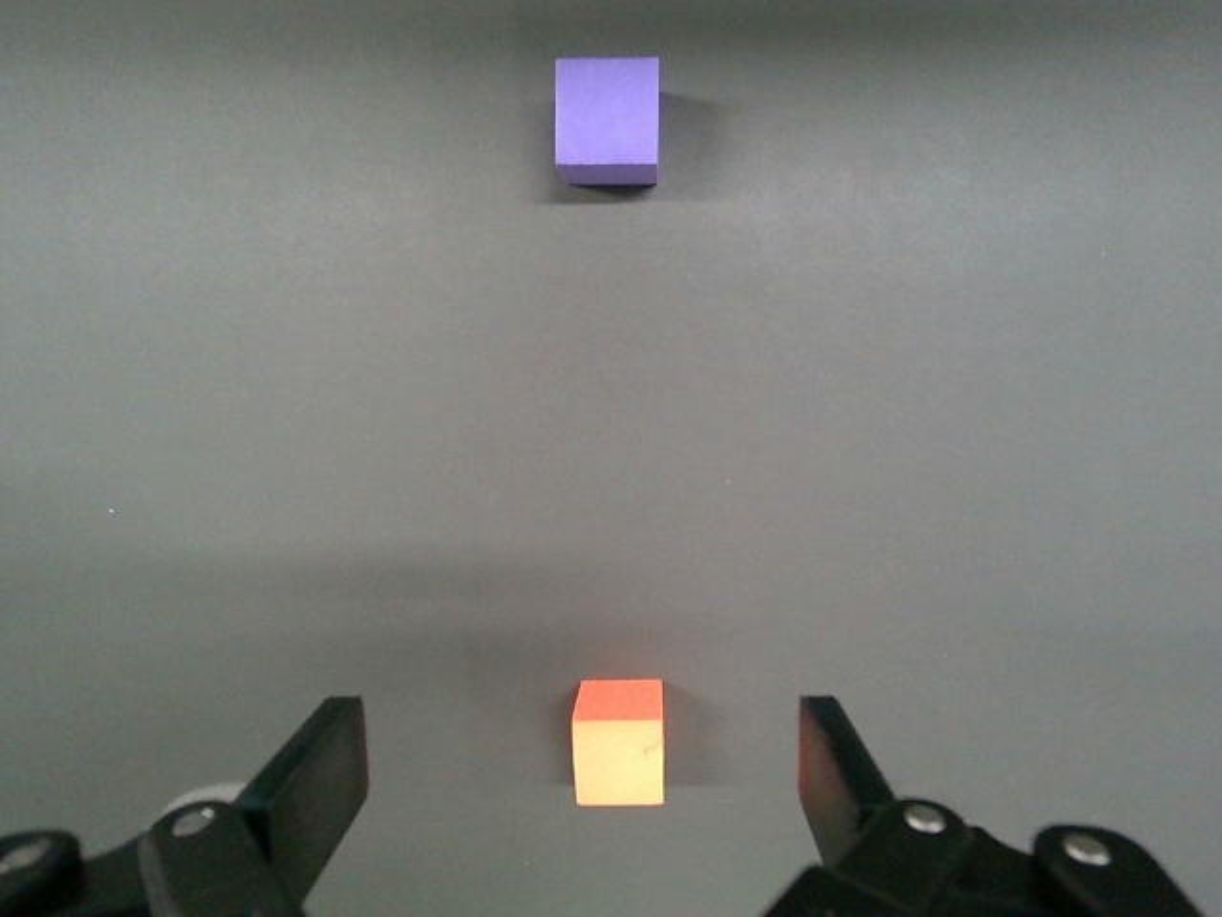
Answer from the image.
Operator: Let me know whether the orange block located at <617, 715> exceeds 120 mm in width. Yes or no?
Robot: No.
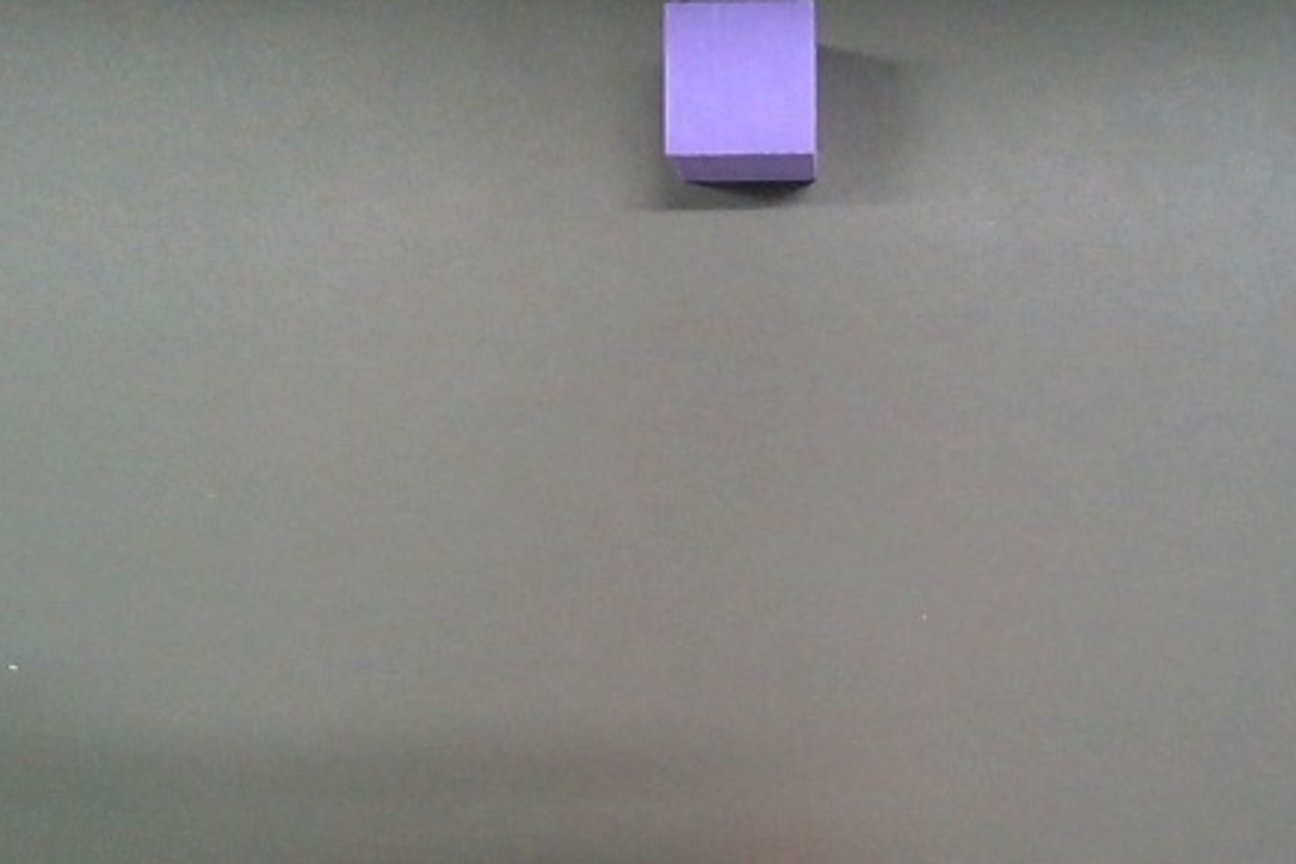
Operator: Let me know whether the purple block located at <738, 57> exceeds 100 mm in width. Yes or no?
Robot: No.
